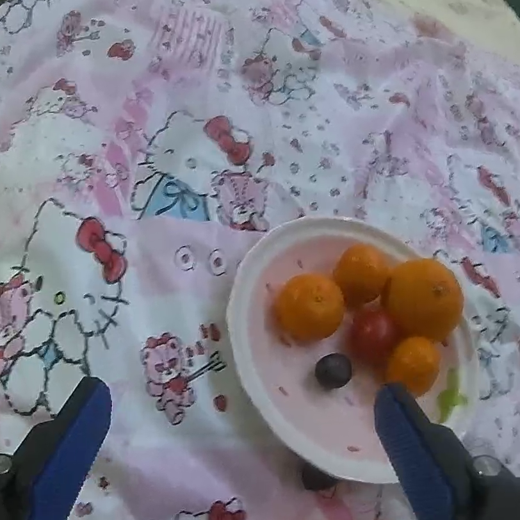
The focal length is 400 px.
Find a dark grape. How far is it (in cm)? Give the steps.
Location: (332, 369)
Edge pixels: (314, 376), (352, 366)
Apparent span = √((352 - 314)² + (376 - 366)²) = 39 px
Physical span ≈ 2.6 cm
Distance = focal length · physical span / apparent span = 400 · 2.6 / 39 = 26.7 cm
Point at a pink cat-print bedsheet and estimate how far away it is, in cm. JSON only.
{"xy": [174, 93], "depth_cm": 35.8}
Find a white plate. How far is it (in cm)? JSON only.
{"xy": [249, 317], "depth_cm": 24.8}
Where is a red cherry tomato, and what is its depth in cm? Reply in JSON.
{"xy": [374, 331], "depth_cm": 25.9}
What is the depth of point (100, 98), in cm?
31.6
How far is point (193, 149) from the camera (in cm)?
31.6
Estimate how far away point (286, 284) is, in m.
0.261
